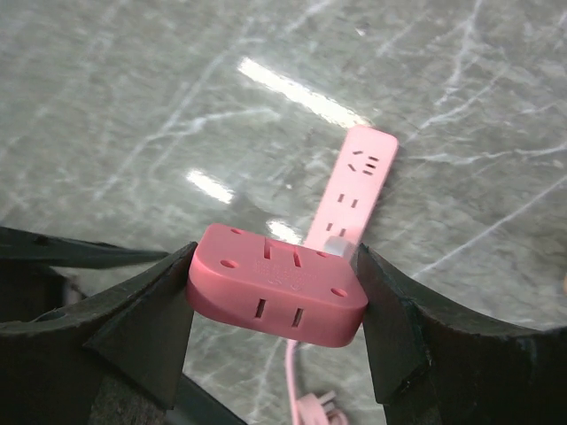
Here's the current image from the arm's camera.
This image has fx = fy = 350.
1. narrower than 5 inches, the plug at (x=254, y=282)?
yes
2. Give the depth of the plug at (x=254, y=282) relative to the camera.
Maybe 10.9 centimeters.
